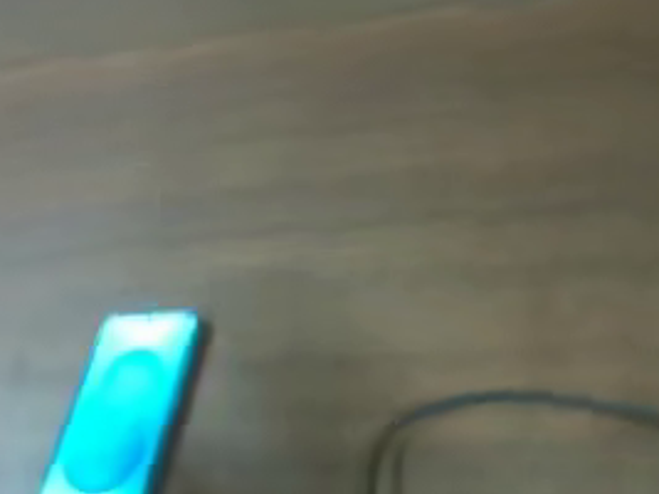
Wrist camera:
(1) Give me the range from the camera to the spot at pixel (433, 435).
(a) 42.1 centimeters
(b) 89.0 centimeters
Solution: a
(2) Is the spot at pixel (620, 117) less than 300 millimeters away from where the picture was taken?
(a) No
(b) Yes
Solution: a
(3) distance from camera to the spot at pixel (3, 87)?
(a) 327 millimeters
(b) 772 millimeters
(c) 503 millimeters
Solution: b
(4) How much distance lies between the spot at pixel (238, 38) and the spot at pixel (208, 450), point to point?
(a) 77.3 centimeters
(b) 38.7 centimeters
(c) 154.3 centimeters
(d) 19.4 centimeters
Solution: b
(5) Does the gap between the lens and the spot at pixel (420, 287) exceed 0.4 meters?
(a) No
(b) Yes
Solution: b
